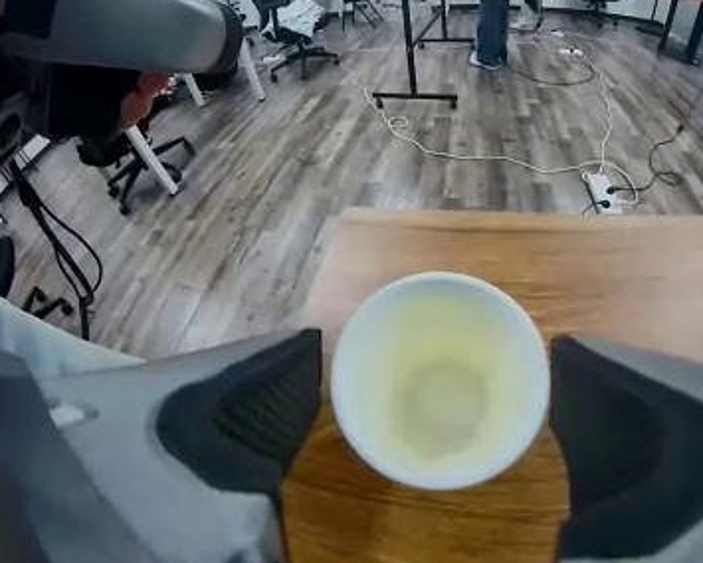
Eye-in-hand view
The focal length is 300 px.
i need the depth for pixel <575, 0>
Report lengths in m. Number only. 2.02
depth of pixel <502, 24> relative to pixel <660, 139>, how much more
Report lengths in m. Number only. 0.43
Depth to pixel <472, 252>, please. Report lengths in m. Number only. 0.21
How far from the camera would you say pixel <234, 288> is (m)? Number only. 1.27
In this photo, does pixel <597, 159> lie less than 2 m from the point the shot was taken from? yes
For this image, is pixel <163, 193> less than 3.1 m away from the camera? yes
